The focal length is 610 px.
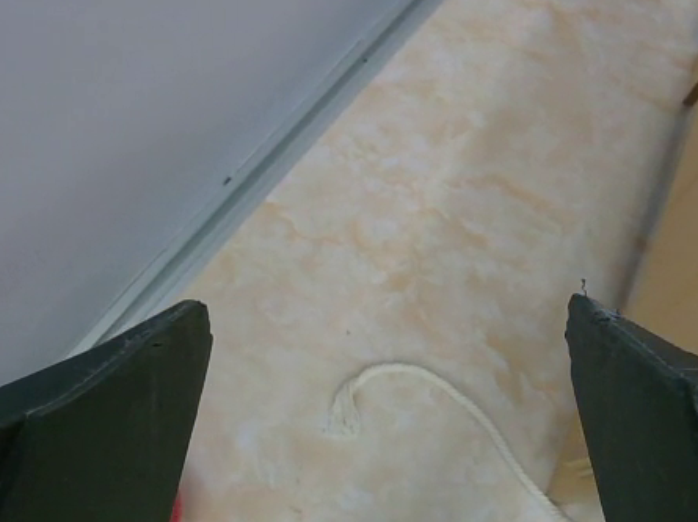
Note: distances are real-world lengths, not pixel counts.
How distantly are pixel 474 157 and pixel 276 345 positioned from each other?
0.201 m

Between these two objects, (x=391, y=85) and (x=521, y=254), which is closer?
(x=521, y=254)

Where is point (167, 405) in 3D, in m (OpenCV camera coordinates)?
(-0.036, 0.028, 0.124)

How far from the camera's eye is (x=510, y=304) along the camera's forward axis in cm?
41.0

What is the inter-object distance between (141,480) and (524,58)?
471 millimetres

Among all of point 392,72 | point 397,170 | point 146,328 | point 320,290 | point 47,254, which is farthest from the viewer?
point 392,72

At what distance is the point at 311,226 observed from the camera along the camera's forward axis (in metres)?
0.435

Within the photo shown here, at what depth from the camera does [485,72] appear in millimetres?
489

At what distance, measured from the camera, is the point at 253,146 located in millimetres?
513

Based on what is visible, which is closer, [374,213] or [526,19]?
[374,213]

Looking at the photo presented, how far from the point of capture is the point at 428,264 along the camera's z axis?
0.423m

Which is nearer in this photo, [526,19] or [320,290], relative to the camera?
[320,290]

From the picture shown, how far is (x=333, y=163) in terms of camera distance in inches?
17.94

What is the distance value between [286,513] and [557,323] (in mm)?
208

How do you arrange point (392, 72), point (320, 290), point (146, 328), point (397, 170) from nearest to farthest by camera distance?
1. point (146, 328)
2. point (320, 290)
3. point (397, 170)
4. point (392, 72)

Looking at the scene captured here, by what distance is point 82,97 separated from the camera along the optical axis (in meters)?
0.325

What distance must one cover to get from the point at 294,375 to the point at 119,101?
0.194 meters

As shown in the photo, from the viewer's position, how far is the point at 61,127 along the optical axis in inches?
12.84

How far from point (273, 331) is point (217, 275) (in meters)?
0.057

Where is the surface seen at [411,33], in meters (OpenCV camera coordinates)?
(0.053, -0.193, 0.509)

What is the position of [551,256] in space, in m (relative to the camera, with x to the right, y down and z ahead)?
(0.142, -0.003, 0.423)

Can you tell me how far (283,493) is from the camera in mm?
367

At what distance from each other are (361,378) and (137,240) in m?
0.191
